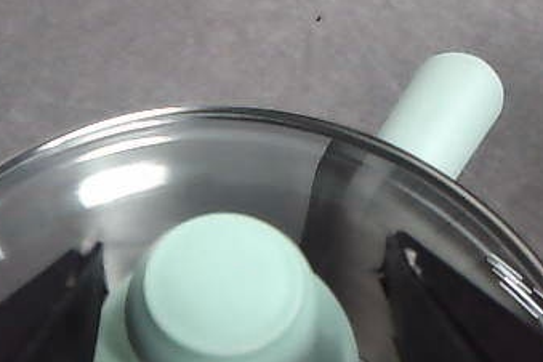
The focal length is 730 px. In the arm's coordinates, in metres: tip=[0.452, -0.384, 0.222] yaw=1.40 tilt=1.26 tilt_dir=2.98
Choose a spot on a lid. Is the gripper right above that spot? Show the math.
Lid: pixel (112, 183)
Where the gripper would land: (250, 258)
Offset right in the picture ≈ -0.038 m
Offset up in the picture ≈ 0.060 m
Picture right, in the arm's axes = (cos(yaw), sin(yaw)) = (cos(1.40), sin(1.40)) = (0.170, 0.985)
Picture up, in the arm's axes = (-sin(yaw), cos(yaw)) = (-0.985, 0.170)
Move = offset right · picture right + offset up · picture up = -0.038 · (0.170, 0.985) + 0.060 · (-0.985, 0.170) = (-0.066, -0.027) m
Goal = tip + move = (0.452, -0.384) + (-0.066, -0.027) = (0.386, -0.411) m
Length of the move = √((-0.066)² + (-0.027)²) = 0.071 m
Lined up (within 0.02 m)? 0.071 ≥ 0.02, so no
